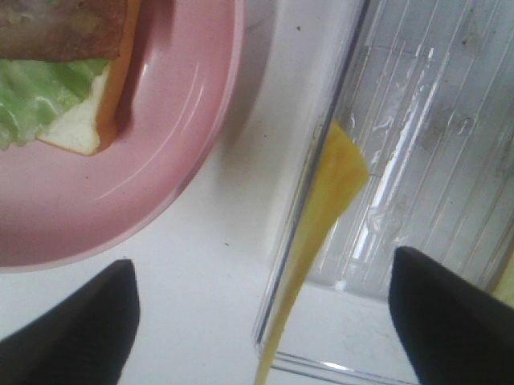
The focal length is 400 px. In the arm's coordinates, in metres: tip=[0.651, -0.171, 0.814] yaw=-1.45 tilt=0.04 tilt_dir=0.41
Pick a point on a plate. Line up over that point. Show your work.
Plate: pixel (161, 145)
Where the gripper would land: (256, 199)
Offset right in the image ≈ -0.040 m
Offset up in the image ≈ 0.026 m
Image right, in the arm's axes = (cos(yaw), sin(yaw)) = (cos(-1.45), sin(-1.45)) = (0.121, -0.993)
Image up, in the arm's axes = (-sin(yaw), cos(yaw)) = (0.993, 0.121)
Move = offset right × image right + offset up × image up = -0.040 × (0.121, -0.993) + 0.026 × (0.993, 0.121) = (0.021, 0.043) m
New position = tip + move = (0.651, -0.171) + (0.021, 0.043) = (0.672, -0.128) m
Distance to move = √(0.021² + 0.043²) = 0.048 m
Lined up before moving (within 0.02 m)? 0.048 ≥ 0.02, so no
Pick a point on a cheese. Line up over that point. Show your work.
Cheese: pixel (322, 217)
Where the gripper would land: (256, 199)
Offset right in the image ≈ 0.017 m
Offset up in the image ≈ 0.025 m (measured in the arm's xy plane; from this camera angle, the point appears below the landing spot)
Image right, in the arm's axes = (cos(yaw), sin(yaw)) = (cos(-1.45), sin(-1.45)) = (0.121, -0.993)
Image up, in the arm's axes = (-sin(yaw), cos(yaw)) = (0.993, 0.121)
Move = offset right × image right + offset up × image up = 0.017 × (0.121, -0.993) + 0.025 × (0.993, 0.121) = (0.027, -0.014) m
New position = tip + move = (0.651, -0.171) + (0.027, -0.014) = (0.678, -0.185) m
Distance to move = √(0.027² + (-0.014)²) = 0.030 m
Lined up before moving (within 0.02 m)? 0.030 ≥ 0.02, so no
